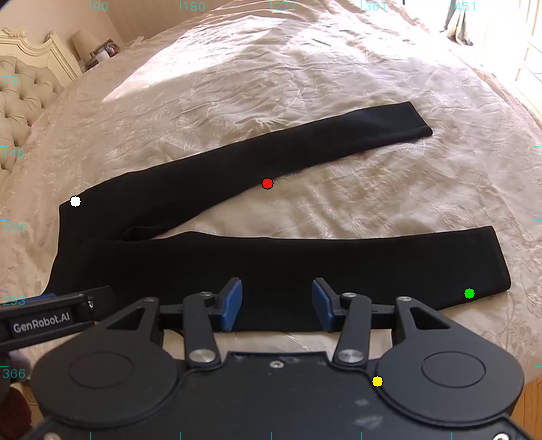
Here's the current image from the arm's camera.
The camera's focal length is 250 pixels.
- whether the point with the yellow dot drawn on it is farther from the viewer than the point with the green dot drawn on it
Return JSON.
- {"result": false}
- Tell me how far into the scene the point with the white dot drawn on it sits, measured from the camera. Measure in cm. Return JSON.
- {"result_cm": 44.8}
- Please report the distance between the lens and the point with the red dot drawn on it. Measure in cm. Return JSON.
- {"result_cm": 38.7}
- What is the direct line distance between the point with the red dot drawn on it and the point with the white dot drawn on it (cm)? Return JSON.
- {"result_cm": 46.2}
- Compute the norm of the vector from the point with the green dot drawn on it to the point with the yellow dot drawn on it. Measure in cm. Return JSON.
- {"result_cm": 28.2}
